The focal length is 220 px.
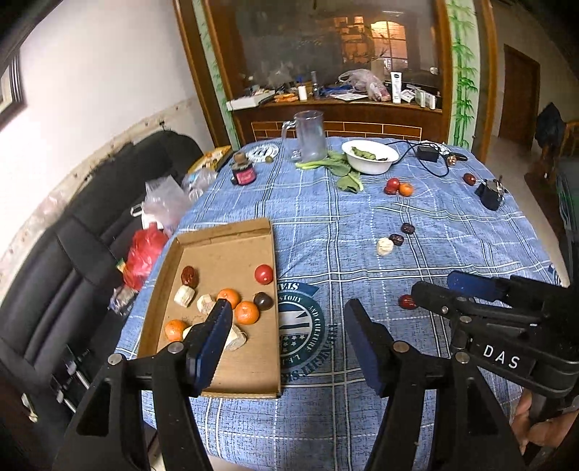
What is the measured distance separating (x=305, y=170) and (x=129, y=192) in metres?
0.967

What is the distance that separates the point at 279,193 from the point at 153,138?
1.117 m

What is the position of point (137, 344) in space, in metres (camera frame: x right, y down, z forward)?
(-0.252, 0.167, 0.280)

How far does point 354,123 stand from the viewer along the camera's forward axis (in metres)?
0.958

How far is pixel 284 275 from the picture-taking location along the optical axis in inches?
14.27

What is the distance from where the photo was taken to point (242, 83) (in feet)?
3.833

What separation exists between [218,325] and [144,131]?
1587 mm

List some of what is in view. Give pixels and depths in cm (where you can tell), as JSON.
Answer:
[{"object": "shallow cardboard tray", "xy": [253, 377], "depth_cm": 24.8}, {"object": "small jar", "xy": [244, 173], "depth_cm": 56.9}, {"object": "red date", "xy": [189, 276], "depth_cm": 35.3}, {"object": "clear jug", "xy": [309, 136]}, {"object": "white bowl", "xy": [369, 157]}, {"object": "red tomato", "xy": [263, 274], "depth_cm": 33.9}]

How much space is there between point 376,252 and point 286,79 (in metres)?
1.273

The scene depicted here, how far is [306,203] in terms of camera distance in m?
0.475

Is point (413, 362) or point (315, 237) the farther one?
point (315, 237)

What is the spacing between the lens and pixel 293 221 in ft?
1.488

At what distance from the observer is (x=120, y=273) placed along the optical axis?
0.861m

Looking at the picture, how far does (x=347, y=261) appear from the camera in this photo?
362mm

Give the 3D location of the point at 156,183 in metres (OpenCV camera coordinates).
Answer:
(-0.602, -0.275, 0.856)

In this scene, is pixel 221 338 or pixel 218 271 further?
pixel 218 271

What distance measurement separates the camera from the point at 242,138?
1.362m

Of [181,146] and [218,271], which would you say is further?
[181,146]
